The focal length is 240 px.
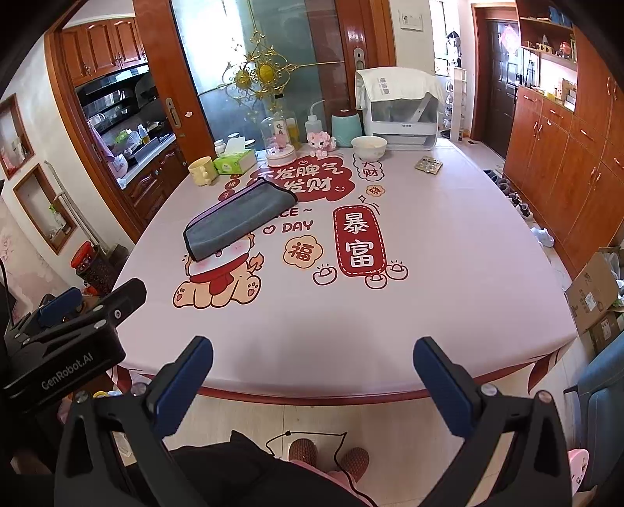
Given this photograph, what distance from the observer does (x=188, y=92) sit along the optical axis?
0.691 m

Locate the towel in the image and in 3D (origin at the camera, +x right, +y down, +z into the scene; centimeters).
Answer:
(238, 222), at (-18.3, -11.2, 56.2)

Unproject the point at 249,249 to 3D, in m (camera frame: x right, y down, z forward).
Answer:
(-0.142, -0.042, 0.521)

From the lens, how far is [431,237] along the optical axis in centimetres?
46.3

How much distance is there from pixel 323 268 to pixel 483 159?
9.494ft

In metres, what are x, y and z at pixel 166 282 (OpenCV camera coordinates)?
(-0.353, 0.033, 0.500)

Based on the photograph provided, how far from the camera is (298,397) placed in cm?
33.2

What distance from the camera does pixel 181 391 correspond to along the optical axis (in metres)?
0.076

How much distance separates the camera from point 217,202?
2.246 feet

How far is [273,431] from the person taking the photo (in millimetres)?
879

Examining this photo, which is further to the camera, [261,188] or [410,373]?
[261,188]

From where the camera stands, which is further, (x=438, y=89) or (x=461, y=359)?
(x=438, y=89)

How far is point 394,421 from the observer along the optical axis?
83.1 centimetres

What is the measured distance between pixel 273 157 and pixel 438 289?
658 mm

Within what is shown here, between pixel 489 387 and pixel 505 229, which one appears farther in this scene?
pixel 505 229

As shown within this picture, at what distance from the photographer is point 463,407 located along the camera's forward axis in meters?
0.062

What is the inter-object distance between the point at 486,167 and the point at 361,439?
2.804 m

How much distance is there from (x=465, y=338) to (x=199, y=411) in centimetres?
120.8
